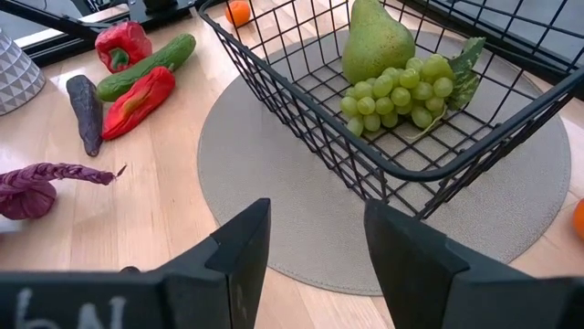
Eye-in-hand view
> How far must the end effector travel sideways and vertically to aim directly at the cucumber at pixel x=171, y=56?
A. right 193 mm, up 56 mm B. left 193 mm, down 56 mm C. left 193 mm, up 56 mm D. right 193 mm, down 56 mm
C
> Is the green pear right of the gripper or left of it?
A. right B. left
A
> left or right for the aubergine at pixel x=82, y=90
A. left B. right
A
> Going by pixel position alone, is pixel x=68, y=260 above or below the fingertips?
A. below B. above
A
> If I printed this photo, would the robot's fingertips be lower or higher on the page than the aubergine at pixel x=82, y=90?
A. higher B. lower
B
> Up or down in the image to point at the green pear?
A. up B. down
A
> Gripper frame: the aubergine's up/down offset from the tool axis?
Up 11 mm
